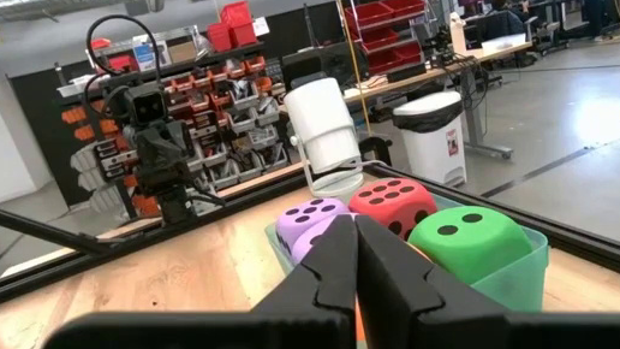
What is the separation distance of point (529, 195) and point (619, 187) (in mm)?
462

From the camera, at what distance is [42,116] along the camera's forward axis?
411.3 cm

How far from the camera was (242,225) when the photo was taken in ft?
2.355

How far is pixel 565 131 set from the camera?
3.191 metres

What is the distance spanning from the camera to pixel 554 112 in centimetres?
369.2

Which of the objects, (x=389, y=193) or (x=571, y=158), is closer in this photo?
(x=389, y=193)

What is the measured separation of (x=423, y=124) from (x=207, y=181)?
142.1 cm

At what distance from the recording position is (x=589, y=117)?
333.2cm

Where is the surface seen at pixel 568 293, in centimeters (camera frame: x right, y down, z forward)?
(24.1, 11.0, 37.0)

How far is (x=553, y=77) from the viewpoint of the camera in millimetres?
4766

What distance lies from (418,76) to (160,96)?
2.594 m

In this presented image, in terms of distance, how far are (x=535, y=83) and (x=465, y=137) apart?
2065 mm

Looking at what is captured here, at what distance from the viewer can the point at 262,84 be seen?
2.434m

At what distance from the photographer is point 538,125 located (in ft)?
11.376

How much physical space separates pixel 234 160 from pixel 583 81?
4.077 meters

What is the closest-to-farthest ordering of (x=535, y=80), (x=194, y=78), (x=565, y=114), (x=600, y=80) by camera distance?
(x=194, y=78) → (x=565, y=114) → (x=600, y=80) → (x=535, y=80)

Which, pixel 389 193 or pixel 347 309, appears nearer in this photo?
pixel 347 309

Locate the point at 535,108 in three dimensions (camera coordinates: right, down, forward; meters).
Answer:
(2.216, -0.644, 3.906)

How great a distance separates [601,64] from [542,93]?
1093 mm

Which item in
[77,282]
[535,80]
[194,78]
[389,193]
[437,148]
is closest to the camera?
[389,193]

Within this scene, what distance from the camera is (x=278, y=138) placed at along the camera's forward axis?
2.363 meters

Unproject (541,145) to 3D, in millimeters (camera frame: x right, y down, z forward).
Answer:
(1798, -229, 3091)

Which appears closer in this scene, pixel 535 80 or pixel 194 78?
pixel 194 78
